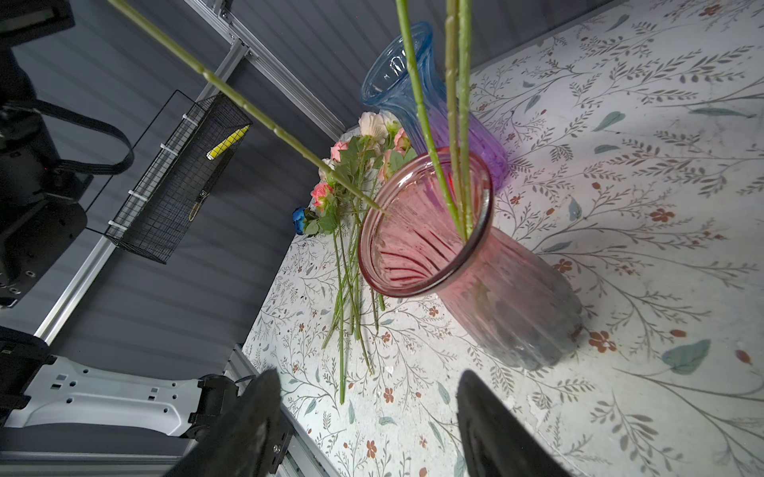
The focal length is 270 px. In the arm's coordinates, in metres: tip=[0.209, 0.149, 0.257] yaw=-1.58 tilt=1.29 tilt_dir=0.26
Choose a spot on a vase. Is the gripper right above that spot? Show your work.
Vase: pixel (507, 297)
Going straight down, the gripper lands at: (556, 442)
Error right in the picture ≈ 0.029 m, after correcting for the viewing angle (in raw pixels, the point is left of the landing spot)
Error up in the picture ≈ 0.069 m
Picture right, in the arm's axes = (cos(yaw), sin(yaw)) = (cos(-1.58), sin(-1.58)) = (-0.009, -1.000)
Picture up, in the arm's axes = (-sin(yaw), cos(yaw)) = (1.000, -0.009)
Move = error right × picture right + error up × picture up = 0.029 × (-0.009, -1.000) + 0.069 × (1.000, -0.009) = (0.069, -0.030) m
New position = tip + move = (0.209, 0.149) + (0.069, -0.030) = (0.278, 0.119) m
Distance to move = √(0.069² + (-0.030)²) = 0.075 m
Lined up (within 0.02 m)? 0.075 ≥ 0.02, so no
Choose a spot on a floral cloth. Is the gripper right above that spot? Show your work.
Floral cloth: pixel (622, 111)
Going straight down, the gripper lands at: (556, 442)
Error right in the picture ≈ 0.197 m
Error up in the picture ≈ 0.286 m
Picture right, in the arm's axes = (cos(yaw), sin(yaw)) = (cos(-1.58), sin(-1.58)) = (-0.009, -1.000)
Picture up, in the arm's axes = (-sin(yaw), cos(yaw)) = (1.000, -0.009)
Move = error right × picture right + error up × picture up = 0.197 × (-0.009, -1.000) + 0.286 × (1.000, -0.009) = (0.284, -0.200) m
New position = tip + move = (0.209, 0.149) + (0.284, -0.200) = (0.493, -0.051) m
Distance to move = √(0.284² + (-0.200)²) = 0.347 m
Lined up (within 0.02 m)? 0.347 ≥ 0.02, so no
